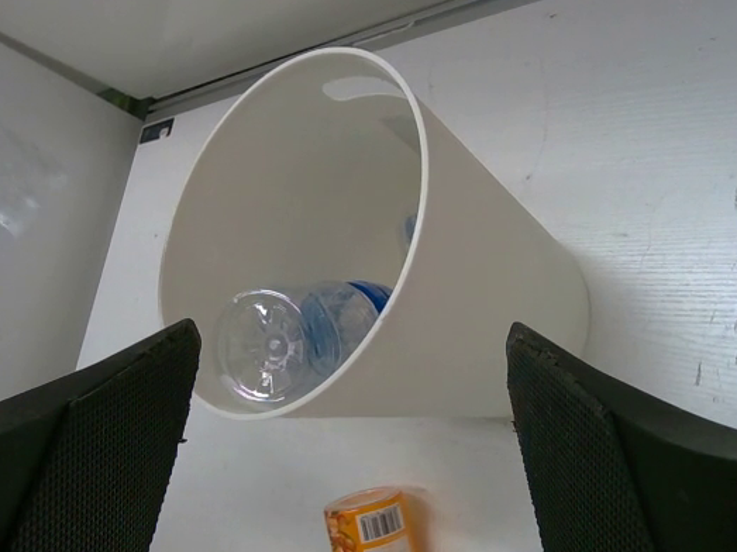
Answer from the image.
Right now, the orange bottle at (372, 548) is 312mm from the gripper tips.
